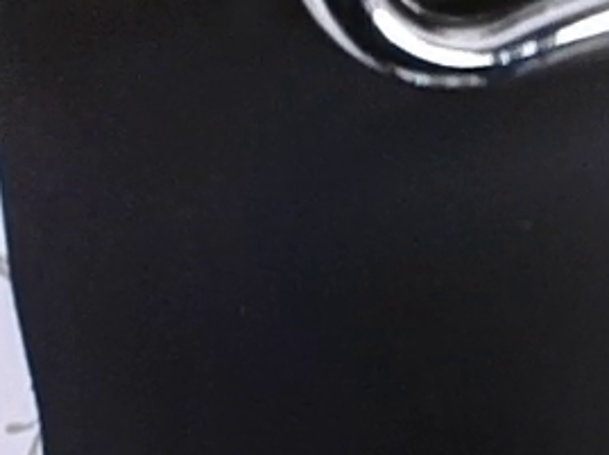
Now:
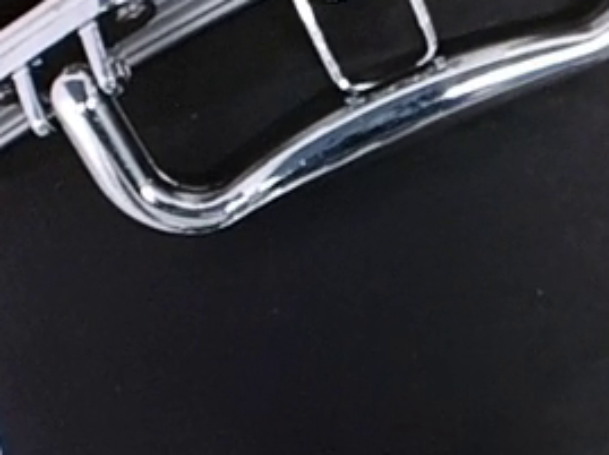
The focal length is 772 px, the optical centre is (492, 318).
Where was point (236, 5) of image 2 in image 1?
out of view
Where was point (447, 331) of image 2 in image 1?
out of view
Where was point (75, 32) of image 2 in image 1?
out of view
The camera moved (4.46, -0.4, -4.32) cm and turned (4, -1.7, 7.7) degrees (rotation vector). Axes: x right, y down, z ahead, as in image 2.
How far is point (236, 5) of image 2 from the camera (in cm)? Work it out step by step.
Match in image 1: out of view, so can't triangulate
Depth by eye ≈ 13.0 cm
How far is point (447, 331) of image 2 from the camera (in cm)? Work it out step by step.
Match in image 1: out of view, so can't triangulate
Depth by eye ≈ 13.2 cm
